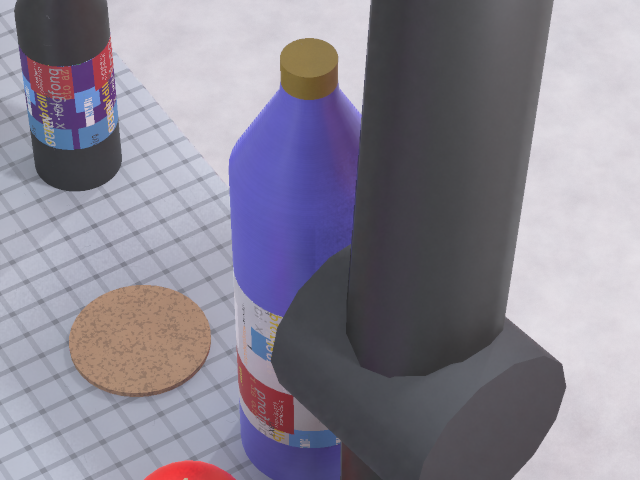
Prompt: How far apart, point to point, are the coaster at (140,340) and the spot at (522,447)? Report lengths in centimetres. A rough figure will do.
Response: Approx. 35 centimetres

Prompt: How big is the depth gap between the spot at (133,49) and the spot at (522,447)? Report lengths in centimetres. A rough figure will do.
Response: Approx. 151 centimetres

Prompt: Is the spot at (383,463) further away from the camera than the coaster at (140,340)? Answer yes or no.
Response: No

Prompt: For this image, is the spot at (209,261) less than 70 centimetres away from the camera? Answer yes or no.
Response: No

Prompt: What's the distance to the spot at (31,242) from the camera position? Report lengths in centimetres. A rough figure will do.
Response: Approx. 148 centimetres

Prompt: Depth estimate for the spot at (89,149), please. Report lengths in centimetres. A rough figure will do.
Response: Approx. 149 centimetres

